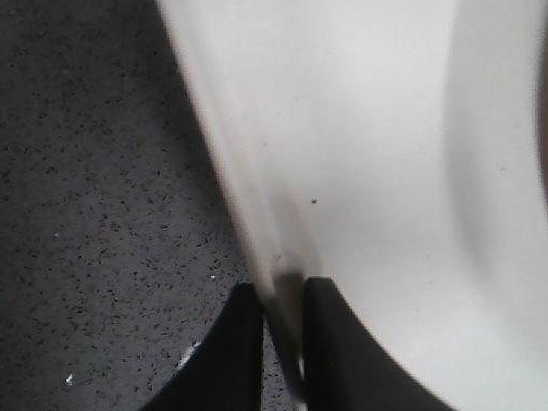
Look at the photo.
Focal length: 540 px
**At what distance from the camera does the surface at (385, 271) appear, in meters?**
Estimated at 0.132 m.

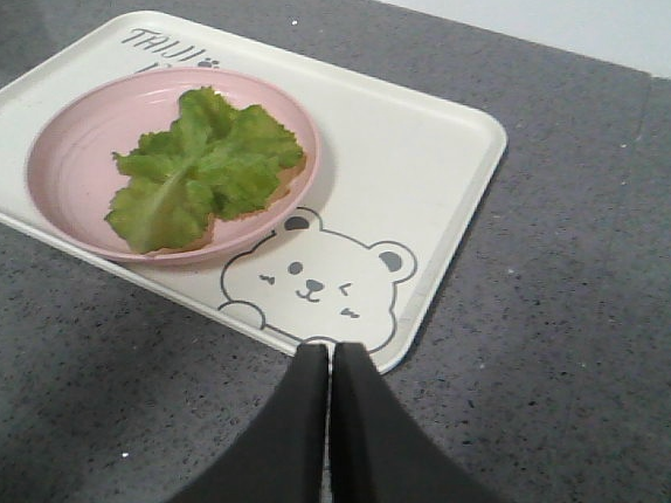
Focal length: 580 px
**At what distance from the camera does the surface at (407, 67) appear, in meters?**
Estimated at 0.539 m.

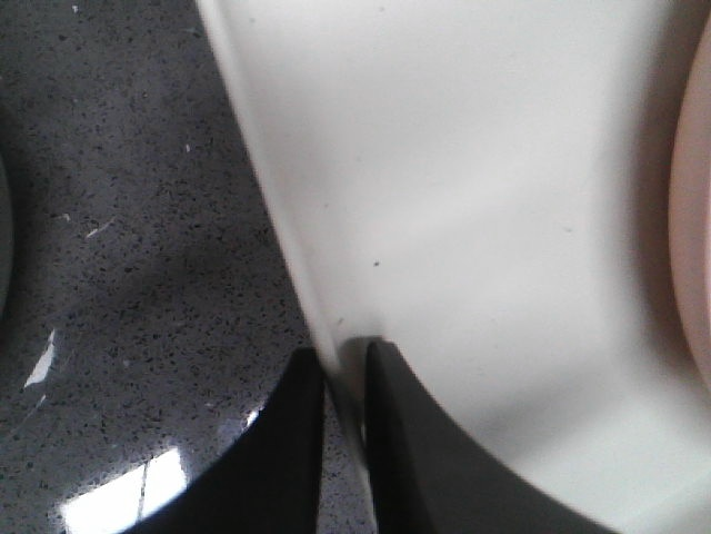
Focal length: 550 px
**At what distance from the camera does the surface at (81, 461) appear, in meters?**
Estimated at 0.245 m.

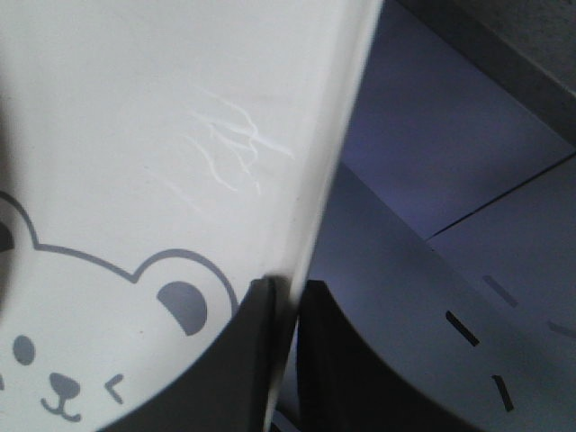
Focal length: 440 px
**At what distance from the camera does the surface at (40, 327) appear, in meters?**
Estimated at 0.149 m.

